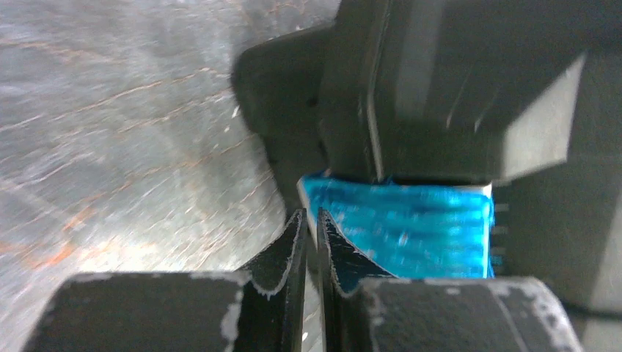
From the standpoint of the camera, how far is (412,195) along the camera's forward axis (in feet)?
0.389

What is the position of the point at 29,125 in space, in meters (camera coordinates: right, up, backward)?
(-0.112, 0.020, -0.123)

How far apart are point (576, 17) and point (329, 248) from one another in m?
0.097

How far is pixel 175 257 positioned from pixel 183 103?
0.283 ft

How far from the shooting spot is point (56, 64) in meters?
0.127

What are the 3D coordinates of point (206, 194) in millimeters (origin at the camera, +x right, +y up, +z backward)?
(-66, -10, -191)

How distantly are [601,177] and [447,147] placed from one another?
51 millimetres

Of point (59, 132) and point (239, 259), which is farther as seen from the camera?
point (239, 259)

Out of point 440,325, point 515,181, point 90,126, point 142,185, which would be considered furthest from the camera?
point 142,185

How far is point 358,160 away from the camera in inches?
4.69

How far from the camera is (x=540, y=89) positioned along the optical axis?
0.089 meters

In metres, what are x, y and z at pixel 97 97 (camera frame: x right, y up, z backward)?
(-0.097, 0.036, -0.140)

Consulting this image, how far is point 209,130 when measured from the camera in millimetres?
187

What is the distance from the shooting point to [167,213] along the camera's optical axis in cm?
17.2

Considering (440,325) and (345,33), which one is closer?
(440,325)

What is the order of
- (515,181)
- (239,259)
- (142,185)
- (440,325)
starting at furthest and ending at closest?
(239,259), (142,185), (515,181), (440,325)

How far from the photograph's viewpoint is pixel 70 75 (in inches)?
5.17

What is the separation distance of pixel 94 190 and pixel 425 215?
5.68 inches

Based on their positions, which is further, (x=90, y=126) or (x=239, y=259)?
(x=239, y=259)

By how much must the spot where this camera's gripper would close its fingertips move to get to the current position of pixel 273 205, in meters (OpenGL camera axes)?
(-0.030, -0.003, -0.089)

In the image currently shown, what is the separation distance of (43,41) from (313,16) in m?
0.179

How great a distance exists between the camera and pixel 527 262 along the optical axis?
13.2 cm

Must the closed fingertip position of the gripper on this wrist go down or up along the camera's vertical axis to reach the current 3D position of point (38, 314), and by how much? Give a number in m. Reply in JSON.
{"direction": "down", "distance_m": 0.039}

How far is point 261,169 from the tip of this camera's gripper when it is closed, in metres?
0.086

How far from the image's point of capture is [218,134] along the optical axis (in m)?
0.193

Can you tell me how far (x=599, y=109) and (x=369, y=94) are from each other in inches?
2.58

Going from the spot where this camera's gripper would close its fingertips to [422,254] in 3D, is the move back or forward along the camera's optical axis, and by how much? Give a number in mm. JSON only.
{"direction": "back", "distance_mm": 25}
